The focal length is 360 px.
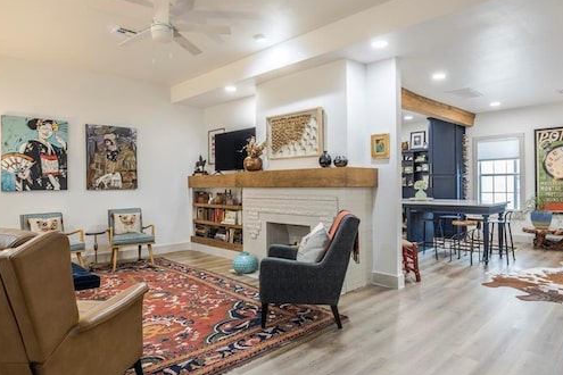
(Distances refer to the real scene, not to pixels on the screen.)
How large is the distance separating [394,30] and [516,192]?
18.3 ft

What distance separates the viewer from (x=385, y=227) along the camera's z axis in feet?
14.1

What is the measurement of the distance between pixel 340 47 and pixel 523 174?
216 inches

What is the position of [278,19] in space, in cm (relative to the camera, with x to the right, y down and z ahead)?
(-3, -182, 393)

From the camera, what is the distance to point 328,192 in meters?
4.25

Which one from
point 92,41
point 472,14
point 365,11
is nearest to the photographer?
point 472,14

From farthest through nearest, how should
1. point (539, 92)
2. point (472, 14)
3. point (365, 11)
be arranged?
point (539, 92) → point (365, 11) → point (472, 14)

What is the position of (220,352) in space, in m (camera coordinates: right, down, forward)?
(-0.44, 1.20, 2.67)

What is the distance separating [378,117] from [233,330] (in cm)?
288

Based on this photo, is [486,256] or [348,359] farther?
[486,256]

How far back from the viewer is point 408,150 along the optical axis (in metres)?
8.49

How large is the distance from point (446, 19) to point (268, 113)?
2.66 meters

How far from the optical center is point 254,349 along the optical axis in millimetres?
2700

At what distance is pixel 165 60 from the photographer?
17.3ft

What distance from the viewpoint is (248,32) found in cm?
427

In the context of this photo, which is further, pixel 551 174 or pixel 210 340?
pixel 551 174

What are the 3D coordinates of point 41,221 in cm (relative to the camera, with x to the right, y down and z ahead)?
(-331, 46, 519)

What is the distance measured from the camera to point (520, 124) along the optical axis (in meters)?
7.16

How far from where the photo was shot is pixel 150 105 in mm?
6476

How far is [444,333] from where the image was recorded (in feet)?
9.57

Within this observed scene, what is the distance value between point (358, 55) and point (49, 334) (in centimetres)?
384

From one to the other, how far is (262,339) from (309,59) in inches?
124
